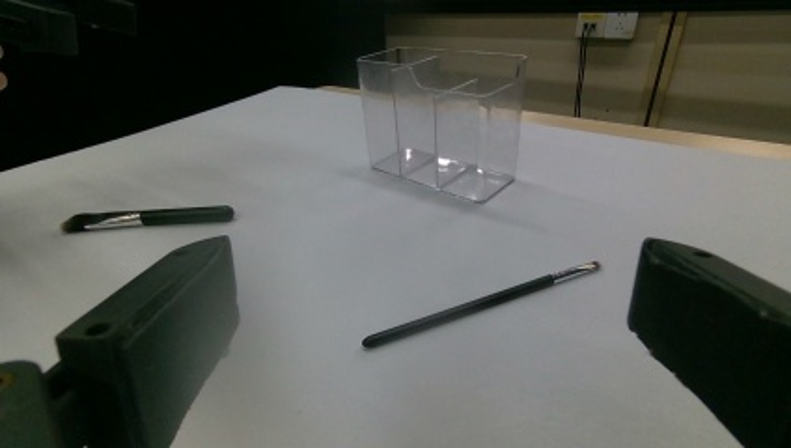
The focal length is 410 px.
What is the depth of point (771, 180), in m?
0.313
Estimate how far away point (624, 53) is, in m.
1.284
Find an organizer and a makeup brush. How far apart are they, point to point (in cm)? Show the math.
Organizer: at (443, 96), depth ≈ 29.1 cm
Makeup brush: at (111, 219), depth ≈ 32.7 cm
Difference in the image plane ≈ 28.0 cm
Depth difference = 32.7 − 29.1 = 3.6 cm
Distance = √(difference in the image plane² + depth difference²) = √(28.0² + 3.6²) = 28.2 cm
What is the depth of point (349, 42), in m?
1.265
